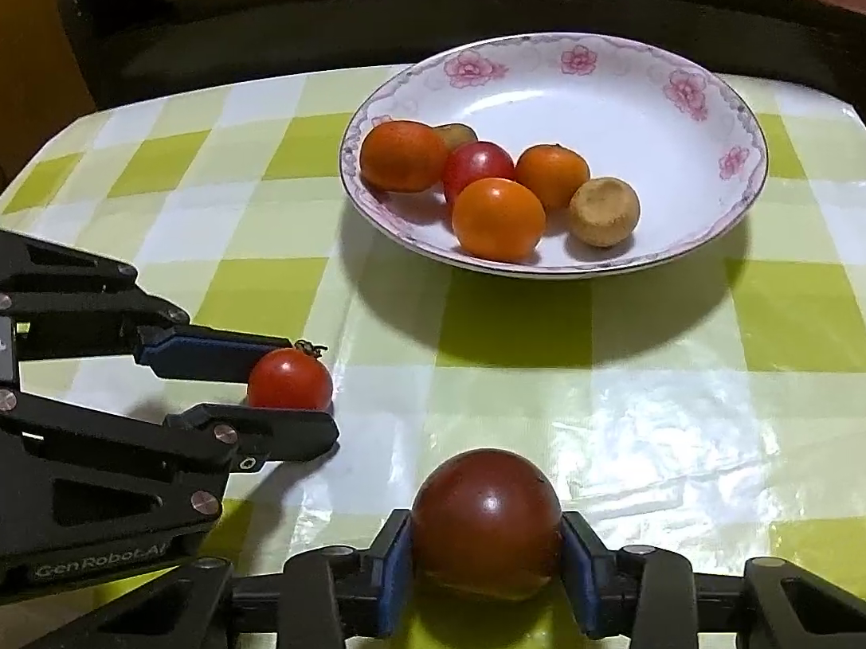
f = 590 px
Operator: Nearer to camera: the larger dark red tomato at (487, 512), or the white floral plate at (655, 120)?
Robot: the larger dark red tomato
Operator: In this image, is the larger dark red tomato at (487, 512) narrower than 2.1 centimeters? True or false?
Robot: false
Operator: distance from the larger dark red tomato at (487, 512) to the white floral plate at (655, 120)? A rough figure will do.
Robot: 23 centimeters
